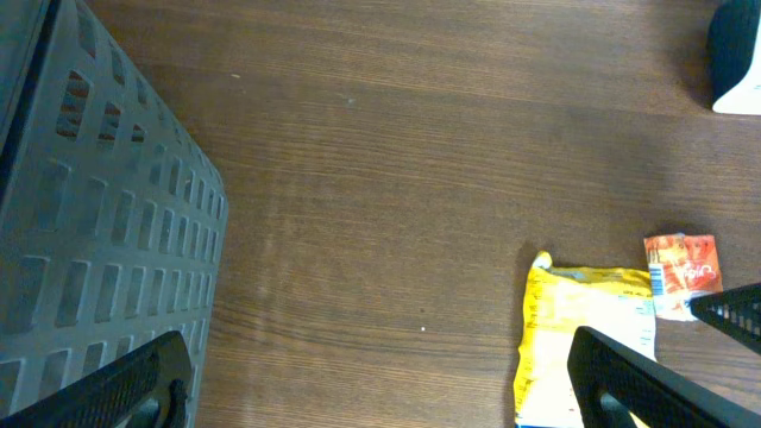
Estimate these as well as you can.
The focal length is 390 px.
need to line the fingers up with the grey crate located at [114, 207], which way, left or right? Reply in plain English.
To bring the tool in line with the grey crate located at [114, 207], nudge it left.

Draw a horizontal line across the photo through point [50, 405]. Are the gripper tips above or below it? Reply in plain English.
The gripper tips appear above point [50, 405] in the photo.

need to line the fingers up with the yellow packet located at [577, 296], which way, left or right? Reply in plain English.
To bring the tool in line with the yellow packet located at [577, 296], nudge it right.

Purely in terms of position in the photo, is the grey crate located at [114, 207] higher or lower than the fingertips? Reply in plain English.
In the photo, the grey crate located at [114, 207] appears higher than the fingertips.

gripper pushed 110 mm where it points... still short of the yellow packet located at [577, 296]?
Yes.

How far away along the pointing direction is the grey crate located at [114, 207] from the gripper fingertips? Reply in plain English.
The approach depth from the fingertips to the grey crate located at [114, 207] is about 105 mm.

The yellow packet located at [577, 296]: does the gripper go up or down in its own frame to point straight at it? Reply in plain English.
In the gripper frame, the vertical direction toward the yellow packet located at [577, 296] is down.

